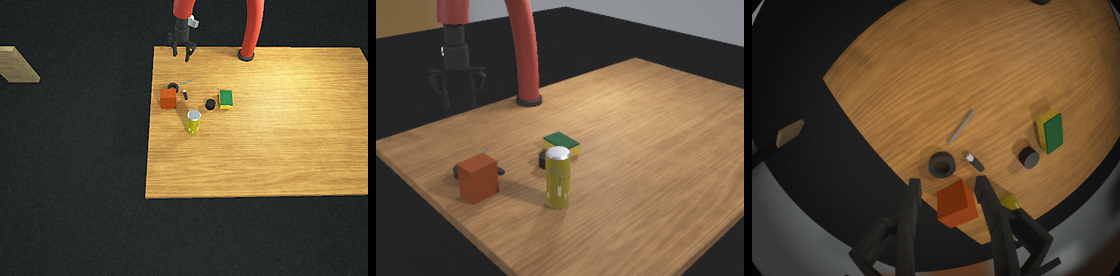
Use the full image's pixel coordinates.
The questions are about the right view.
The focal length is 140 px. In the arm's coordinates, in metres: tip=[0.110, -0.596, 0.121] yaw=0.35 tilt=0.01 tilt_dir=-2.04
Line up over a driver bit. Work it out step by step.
Driver bit: pixel (961, 127)
Where the gripper would land: (942, 130)
Offset right in the picture ≈ 0.035 m
Offset up in the picture ≈ 0.009 m
Picture right, in the arm's axes = (cos(yaw), sin(yaw)) = (cos(0.35), sin(0.35)) = (0.939, 0.343)
Picture up, in the arm's axes = (-sin(yaw), cos(yaw)) = (-0.343, 0.939)
Move = offset right × picture right + offset up × picture up = 0.035 × (0.939, 0.343) + 0.009 × (-0.343, 0.939) = (0.030, 0.020) m
Goal = tip + move = (0.110, -0.596) + (0.030, 0.020) = (0.140, -0.576) m
Distance to move = √(0.030² + 0.020²) = 0.036 m
Lined up already (within 0.02 m)? 0.036 ≥ 0.02, so no
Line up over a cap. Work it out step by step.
Cap: pixel (1028, 157)
Where the gripper would land: (942, 130)
Offset right in the picture ≈ 0.191 m
Offset up in the picture ≈ -0.055 m
Picture right, in the arm's axes = (cos(yaw), sin(yaw)) = (cos(0.35), sin(0.35)) = (0.939, 0.343)
Picture up, in the arm's axes = (-sin(yaw), cos(yaw)) = (-0.343, 0.939)
Move = offset right × picture right + offset up × picture up = 0.191 × (0.939, 0.343) + (-0.055) × (-0.343, 0.939) = (0.198, 0.014) m
Goal = tip + move = (0.110, -0.596) + (0.198, 0.014) = (0.308, -0.582) m
Distance to move = √(0.198² + 0.014²) = 0.198 m
Lined up already (within 0.02 m)? 0.198 ≥ 0.02, so no
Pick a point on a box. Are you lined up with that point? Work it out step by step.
Box: pixel (956, 205)
Where the gripper would land: (942, 130)
Offset right in the picture ≈ 0.026 m
Offset up in the picture ≈ -0.134 m
Picture right, in the arm's axes = (cos(yaw), sin(yaw)) = (cos(0.35), sin(0.35)) = (0.939, 0.343)
Picture up, in the arm's axes = (-sin(yaw), cos(yaw)) = (-0.343, 0.939)
Move = offset right × picture right + offset up × picture up = 0.026 × (0.939, 0.343) + (-0.134) × (-0.343, 0.939) = (0.070, -0.117) m
Goal = tip + move = (0.110, -0.596) + (0.070, -0.117) = (0.180, -0.713) m
Distance to move = √(0.070² + (-0.117)²) = 0.136 m
Lined up (within 0.02 m)? 0.136 ≥ 0.02, so no
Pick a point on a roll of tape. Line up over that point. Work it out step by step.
Roll of tape: pixel (942, 171)
Where the gripper would land: (942, 130)
Offset right in the picture ≈ -0.002 m
Offset up in the picture ≈ -0.090 m
Picture right, in the arm's axes = (cos(yaw), sin(yaw)) = (cos(0.35), sin(0.35)) = (0.939, 0.343)
Picture up, in the arm's axes = (-sin(yaw), cos(yaw)) = (-0.343, 0.939)
Move = offset right × picture right + offset up × picture up = -0.002 × (0.939, 0.343) + (-0.090) × (-0.343, 0.939) = (0.029, -0.085) m
Goal = tip + move = (0.110, -0.596) + (0.029, -0.085) = (0.139, -0.681) m
Distance to move = √(0.029² + (-0.085)²) = 0.090 m
Lined up already (within 0.02 m)? 0.090 ≥ 0.02, so no
